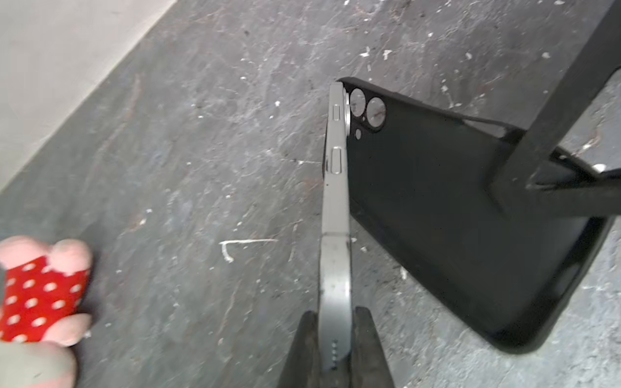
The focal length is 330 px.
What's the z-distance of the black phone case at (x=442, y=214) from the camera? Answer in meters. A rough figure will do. 0.15 m
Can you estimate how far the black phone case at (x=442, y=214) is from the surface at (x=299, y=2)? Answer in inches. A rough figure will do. 14 in
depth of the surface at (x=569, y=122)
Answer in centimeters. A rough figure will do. 10 cm
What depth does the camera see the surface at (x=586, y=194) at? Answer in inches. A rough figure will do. 4 in
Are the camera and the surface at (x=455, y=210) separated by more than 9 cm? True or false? true
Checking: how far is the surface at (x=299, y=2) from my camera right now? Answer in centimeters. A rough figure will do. 39 cm
